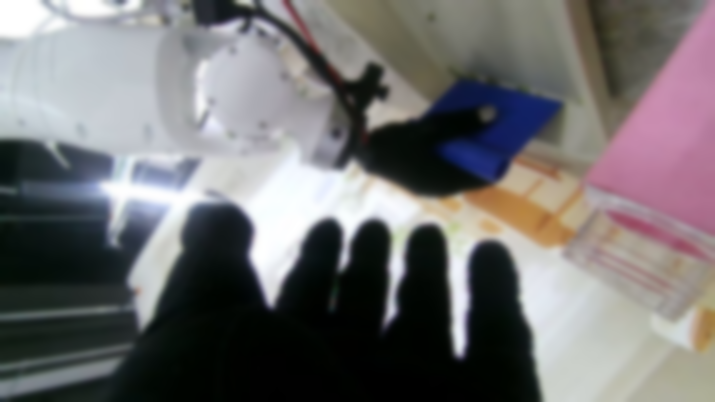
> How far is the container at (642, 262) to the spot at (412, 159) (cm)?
20 cm
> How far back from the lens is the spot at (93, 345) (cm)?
243 cm
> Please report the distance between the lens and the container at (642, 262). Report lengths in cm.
11 cm
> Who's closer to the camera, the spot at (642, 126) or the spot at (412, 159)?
the spot at (642, 126)
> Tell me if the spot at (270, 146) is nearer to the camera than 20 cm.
no
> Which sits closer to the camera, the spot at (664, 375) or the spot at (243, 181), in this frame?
the spot at (664, 375)
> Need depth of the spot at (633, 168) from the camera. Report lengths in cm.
11 cm
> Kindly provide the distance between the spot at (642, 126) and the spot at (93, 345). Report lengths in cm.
339 cm
